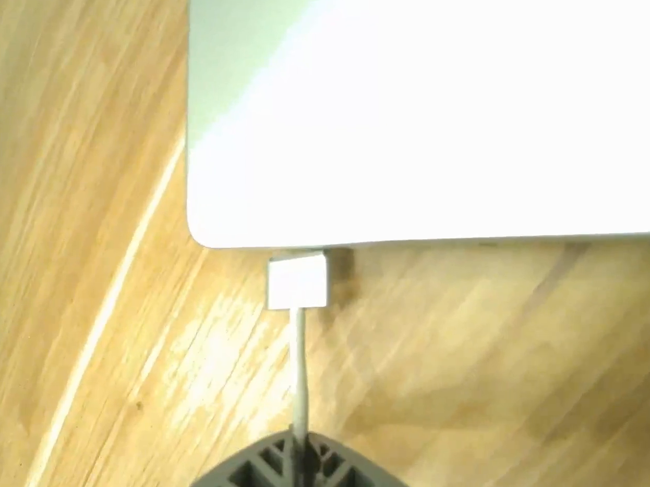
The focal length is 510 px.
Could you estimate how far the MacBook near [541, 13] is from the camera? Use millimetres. 88 millimetres.
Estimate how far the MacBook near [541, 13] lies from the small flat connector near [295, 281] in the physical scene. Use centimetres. 7.6 centimetres.
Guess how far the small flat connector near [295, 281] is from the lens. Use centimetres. 12.2 centimetres.
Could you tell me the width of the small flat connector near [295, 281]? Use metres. 0.015 metres.
